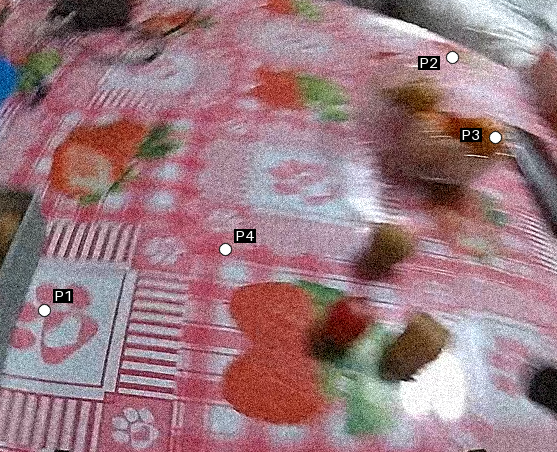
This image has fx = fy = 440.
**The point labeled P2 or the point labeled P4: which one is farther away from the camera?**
The point labeled P2

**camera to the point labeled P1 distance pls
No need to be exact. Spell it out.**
Eighteen centimetres

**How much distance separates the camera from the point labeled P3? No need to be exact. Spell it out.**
Twenty-nine centimetres

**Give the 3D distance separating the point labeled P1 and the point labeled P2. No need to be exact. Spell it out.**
Fifty-nine centimetres

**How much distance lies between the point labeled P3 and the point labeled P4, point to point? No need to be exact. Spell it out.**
Twenty-one centimetres

